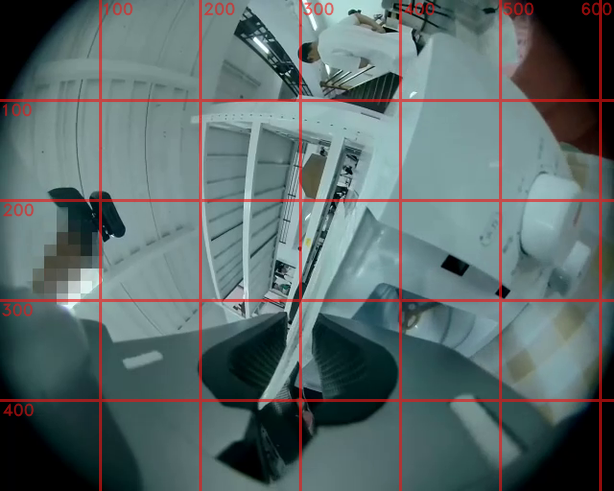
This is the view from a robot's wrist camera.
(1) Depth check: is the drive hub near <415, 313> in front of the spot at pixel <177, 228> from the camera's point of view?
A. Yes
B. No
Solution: A. Yes
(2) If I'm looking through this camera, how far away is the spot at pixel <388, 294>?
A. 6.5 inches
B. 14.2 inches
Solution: B. 14.2 inches
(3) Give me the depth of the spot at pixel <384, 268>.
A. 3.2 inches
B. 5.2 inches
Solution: A. 3.2 inches
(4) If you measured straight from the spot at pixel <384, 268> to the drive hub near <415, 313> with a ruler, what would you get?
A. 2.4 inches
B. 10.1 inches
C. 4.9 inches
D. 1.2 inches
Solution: B. 10.1 inches
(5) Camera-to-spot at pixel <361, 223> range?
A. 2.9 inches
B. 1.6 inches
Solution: A. 2.9 inches
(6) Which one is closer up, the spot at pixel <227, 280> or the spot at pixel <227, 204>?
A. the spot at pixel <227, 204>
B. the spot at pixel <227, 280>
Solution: A. the spot at pixel <227, 204>
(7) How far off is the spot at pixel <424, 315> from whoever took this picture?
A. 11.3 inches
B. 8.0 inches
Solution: B. 8.0 inches
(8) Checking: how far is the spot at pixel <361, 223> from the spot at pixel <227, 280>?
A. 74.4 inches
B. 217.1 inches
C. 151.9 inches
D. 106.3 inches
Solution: A. 74.4 inches
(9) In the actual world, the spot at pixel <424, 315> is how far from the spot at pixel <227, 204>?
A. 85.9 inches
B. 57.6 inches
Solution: B. 57.6 inches
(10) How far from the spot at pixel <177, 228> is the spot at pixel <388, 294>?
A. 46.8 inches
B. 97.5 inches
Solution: B. 97.5 inches
